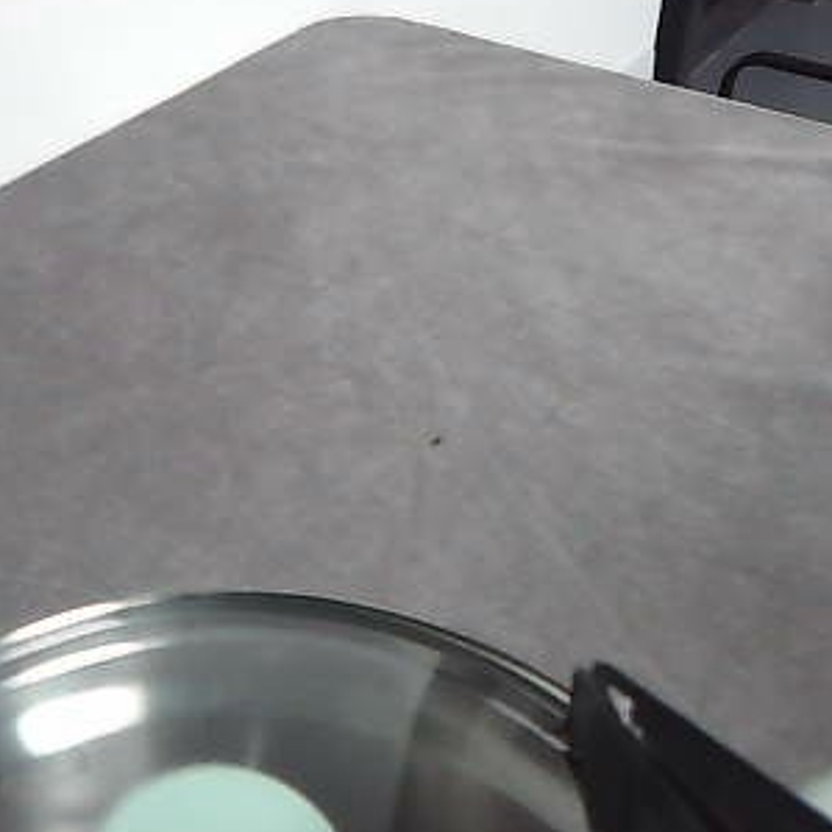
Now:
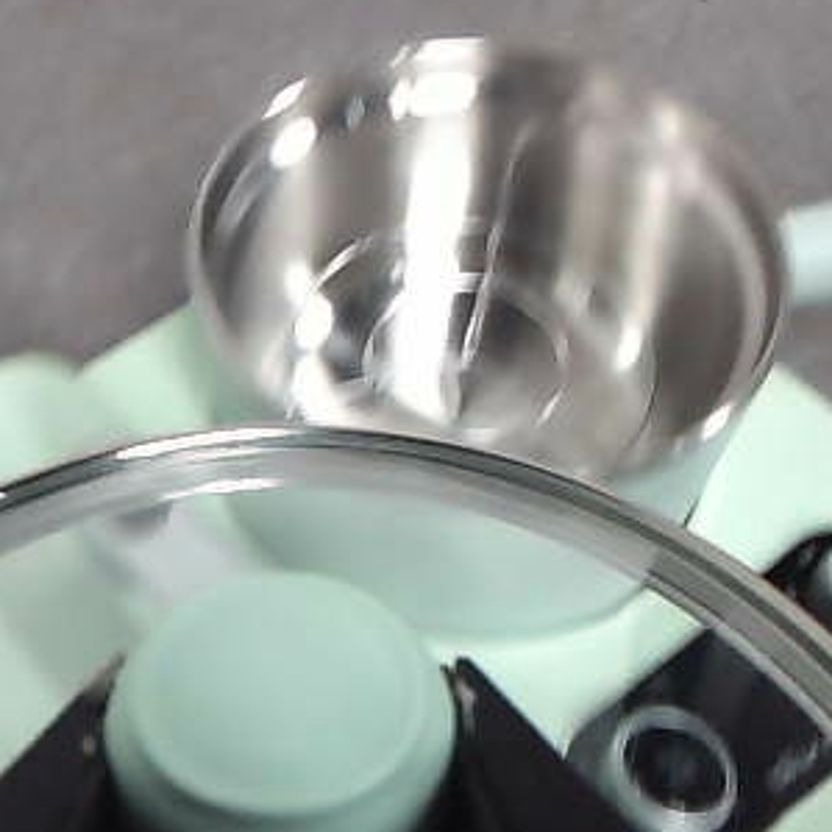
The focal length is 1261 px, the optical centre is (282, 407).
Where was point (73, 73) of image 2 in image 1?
out of view
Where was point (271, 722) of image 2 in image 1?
moved
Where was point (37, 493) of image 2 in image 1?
moved
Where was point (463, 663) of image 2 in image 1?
moved
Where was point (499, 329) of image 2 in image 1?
out of view
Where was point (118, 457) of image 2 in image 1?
moved
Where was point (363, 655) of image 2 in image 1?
moved
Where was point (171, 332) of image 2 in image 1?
out of view
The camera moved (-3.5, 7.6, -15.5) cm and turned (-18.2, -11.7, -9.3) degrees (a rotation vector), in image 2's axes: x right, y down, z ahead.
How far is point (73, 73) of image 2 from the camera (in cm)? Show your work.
In image 1: out of view, so can't triangulate
Depth ≈ 58.9 cm
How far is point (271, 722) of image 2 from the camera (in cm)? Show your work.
In image 1: it moved, so can't triangulate
Depth ≈ 9.7 cm
